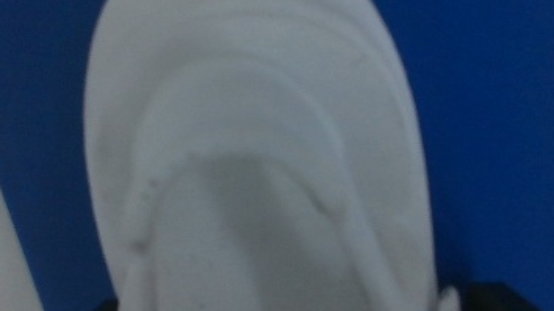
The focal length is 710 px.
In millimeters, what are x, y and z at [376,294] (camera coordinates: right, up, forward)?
(18, -25, 126)

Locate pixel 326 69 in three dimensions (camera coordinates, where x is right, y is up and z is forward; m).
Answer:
(0.008, 0.014, 0.119)

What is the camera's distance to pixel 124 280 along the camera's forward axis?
0.127 m

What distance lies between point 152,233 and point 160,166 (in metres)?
0.012

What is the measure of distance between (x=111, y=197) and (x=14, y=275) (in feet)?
0.176

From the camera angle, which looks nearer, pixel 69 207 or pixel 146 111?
pixel 146 111

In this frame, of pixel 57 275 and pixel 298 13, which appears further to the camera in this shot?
pixel 57 275

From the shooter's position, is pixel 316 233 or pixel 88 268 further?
pixel 88 268

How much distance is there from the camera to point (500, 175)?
0.117 m

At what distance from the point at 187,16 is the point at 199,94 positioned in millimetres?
13

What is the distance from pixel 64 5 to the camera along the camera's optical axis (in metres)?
0.134

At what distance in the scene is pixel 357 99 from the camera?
12.0cm

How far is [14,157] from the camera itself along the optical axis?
152 mm

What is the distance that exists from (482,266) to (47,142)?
0.090 m

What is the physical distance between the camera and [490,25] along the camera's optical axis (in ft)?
0.353

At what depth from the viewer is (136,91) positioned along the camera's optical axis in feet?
0.408

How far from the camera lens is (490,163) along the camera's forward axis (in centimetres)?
11.6

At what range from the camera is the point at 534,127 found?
0.112 m

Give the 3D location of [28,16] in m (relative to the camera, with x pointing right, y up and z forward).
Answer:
(-0.048, 0.027, 0.137)
